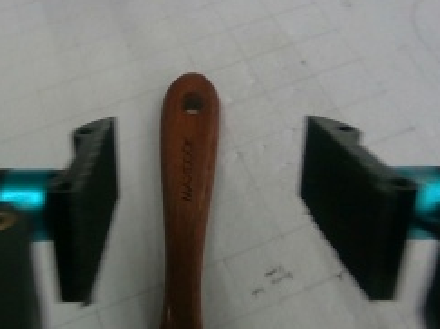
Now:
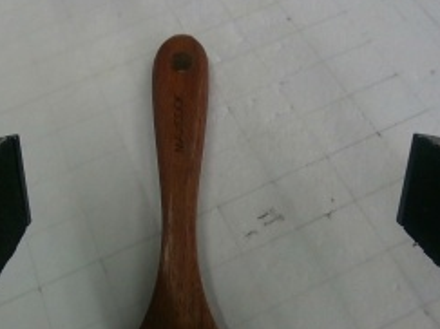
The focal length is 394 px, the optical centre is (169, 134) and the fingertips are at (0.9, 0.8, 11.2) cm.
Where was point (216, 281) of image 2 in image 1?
out of view
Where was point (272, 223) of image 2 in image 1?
[280, 281]
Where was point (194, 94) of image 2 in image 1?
[204, 139]
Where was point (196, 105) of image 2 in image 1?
[206, 151]
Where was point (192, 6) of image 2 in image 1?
[205, 42]
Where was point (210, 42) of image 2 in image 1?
[222, 82]
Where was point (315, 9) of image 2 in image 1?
[330, 55]
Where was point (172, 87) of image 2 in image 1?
[182, 130]
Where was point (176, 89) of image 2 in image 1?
[186, 132]
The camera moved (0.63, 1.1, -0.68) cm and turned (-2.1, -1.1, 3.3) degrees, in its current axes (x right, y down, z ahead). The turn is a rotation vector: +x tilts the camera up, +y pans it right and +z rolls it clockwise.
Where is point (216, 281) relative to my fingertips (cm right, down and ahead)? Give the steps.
Match in image 1: out of view, so can't triangulate
Depth by eye ≈ 13.8 cm
Right of the camera = (x − centre x) × depth ÷ focal length = (216 − 169) × 13.8 ÷ 394 = 1.6 cm
Down from the camera = (y − centre y) × depth ÷ focal length = (281 − 134) × 13.8 ÷ 394 = 5.1 cm
Offset = (right, down, depth) − fingertips = (1.6, 5.1, 13.8) − (0.9, 0.8, 11.2) = (0.7, 4.3, 2.6) cm
Between the fingers? no
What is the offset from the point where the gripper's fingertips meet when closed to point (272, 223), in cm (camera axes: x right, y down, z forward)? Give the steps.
Match in image 1: (280, 281)
Lens distortion: small
Corrected for the turn = (280, 281) rotated by (2.1, 1.1, -3.3) degrees = (295, 259)
Disparity in y = 259 − 223 = 36 px
Pixels from centre = 259 − 134 = 125 px
Depth = (focal length × move down − pixels from centre × move ahead) ÷ disparity = (394 × 1.1 − 125 × (-0.68)) ÷ 36 = (433.4 − (-85)) ÷ 36 = 518.4 ÷ 36 = 14.4 cm
Right of the camera = (x − centre x) × depth ÷ focal length = (272 − 169) × 14.4 ÷ 394 = 3.8 cm
Down from the camera = (y − centre y) × depth ÷ focal length = (223 − 134) × 14.4 ÷ 394 = 3.3 cm
Offset = (right, down, depth) − fingertips = (3.8, 3.3, 14.4) − (0.9, 0.8, 11.2) = (2.9, 2.5, 3.2) cm
Between the fingers? no
